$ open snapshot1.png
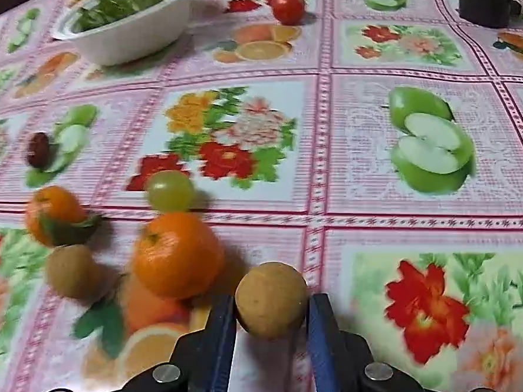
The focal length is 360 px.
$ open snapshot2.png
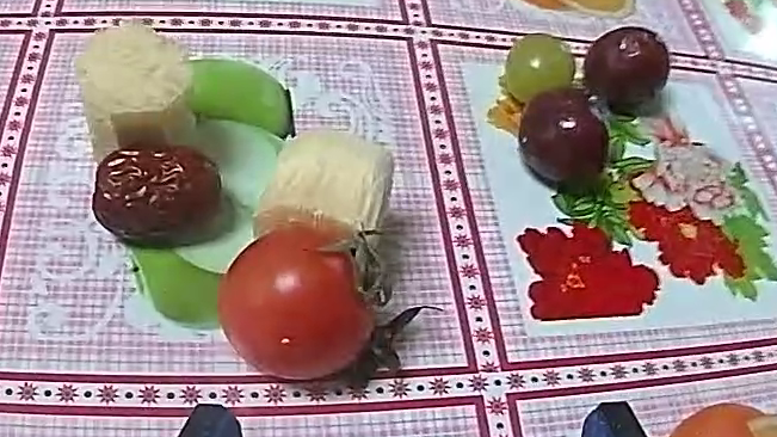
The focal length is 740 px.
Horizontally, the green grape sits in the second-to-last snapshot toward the left.
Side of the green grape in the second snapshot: right.
